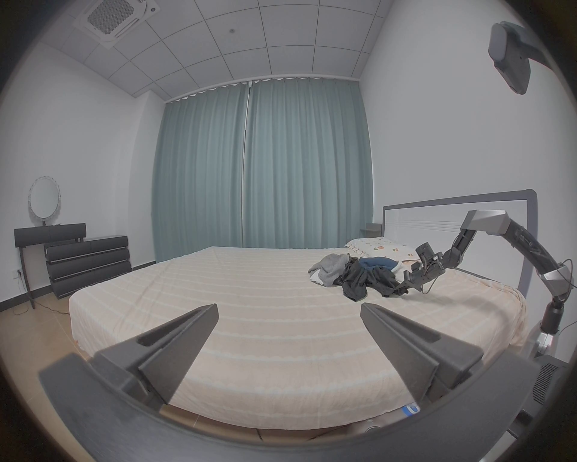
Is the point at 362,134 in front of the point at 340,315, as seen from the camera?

No

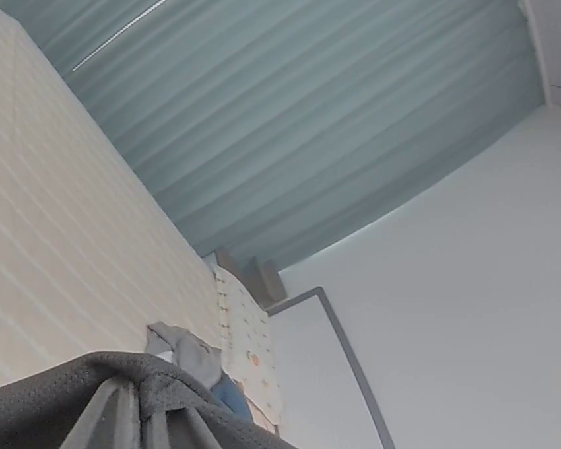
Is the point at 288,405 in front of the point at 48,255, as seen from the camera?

No

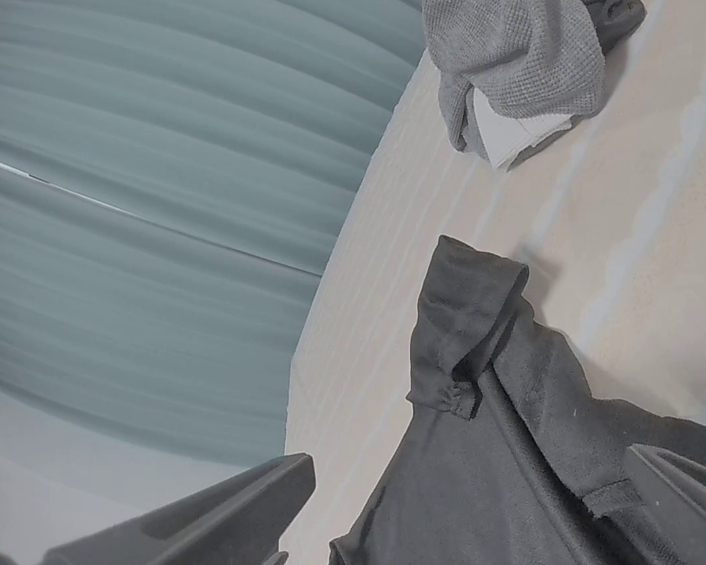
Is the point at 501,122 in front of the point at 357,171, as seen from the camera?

Yes

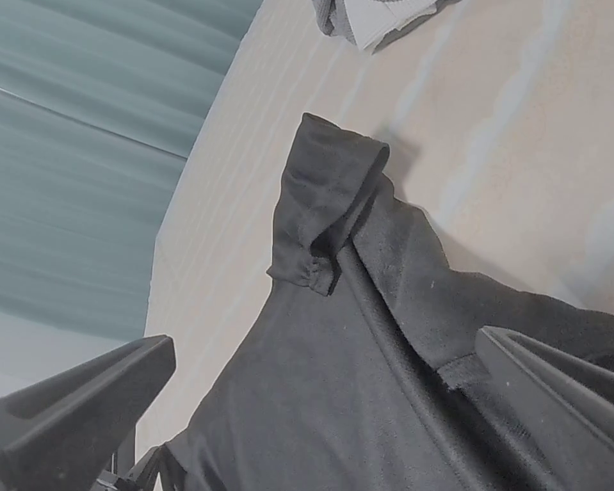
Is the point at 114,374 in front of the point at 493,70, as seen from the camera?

Yes

